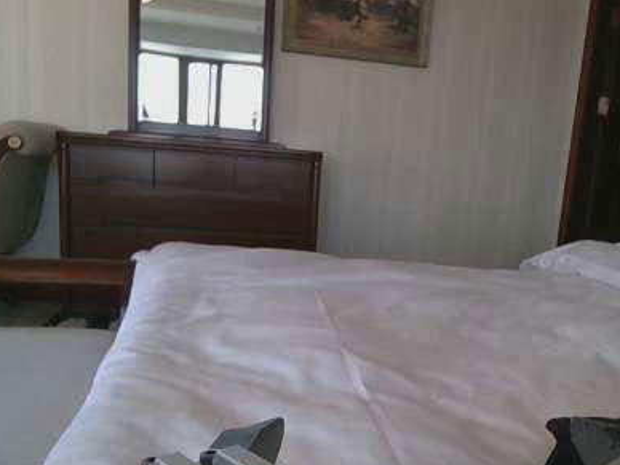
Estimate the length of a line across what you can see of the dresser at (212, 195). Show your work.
Physical size ≈ 110.7 cm
Edges: (61, 195), (317, 195)
Apparent size = 317 − 61 = 256 px
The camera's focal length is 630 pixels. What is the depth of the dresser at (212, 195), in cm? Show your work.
Depth = focal length × physical size / apparent size = 630 × 110.7 / 256 = 272.4 cm
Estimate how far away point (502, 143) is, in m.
3.648
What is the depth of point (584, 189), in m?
3.672
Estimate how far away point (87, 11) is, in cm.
298.5
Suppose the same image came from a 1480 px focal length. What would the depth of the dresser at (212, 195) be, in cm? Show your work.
Depth = focal length × physical size / apparent size = 1480 × 110.7 / 256 = 640.0 cm
